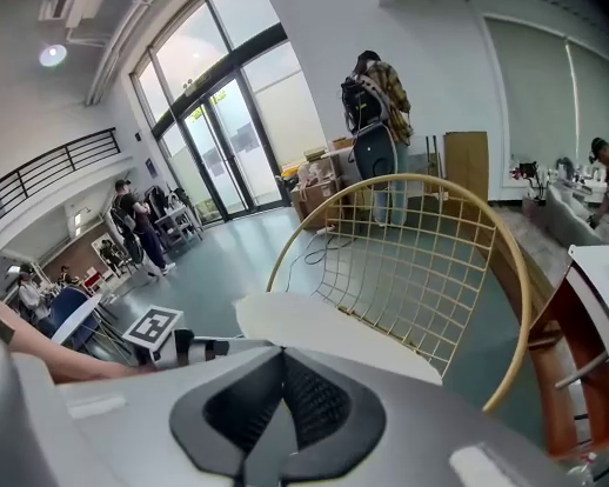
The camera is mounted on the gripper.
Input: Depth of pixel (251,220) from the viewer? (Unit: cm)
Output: About 308.0 cm.
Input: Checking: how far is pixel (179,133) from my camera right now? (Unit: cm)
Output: That's 282.5 cm.
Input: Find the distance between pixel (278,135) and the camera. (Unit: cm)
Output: Its depth is about 252.3 cm.
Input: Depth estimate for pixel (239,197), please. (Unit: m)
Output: I'd estimate 3.245 m.
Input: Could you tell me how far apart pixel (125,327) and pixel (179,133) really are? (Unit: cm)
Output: Approximately 360.2 cm.
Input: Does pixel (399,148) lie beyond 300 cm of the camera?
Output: no
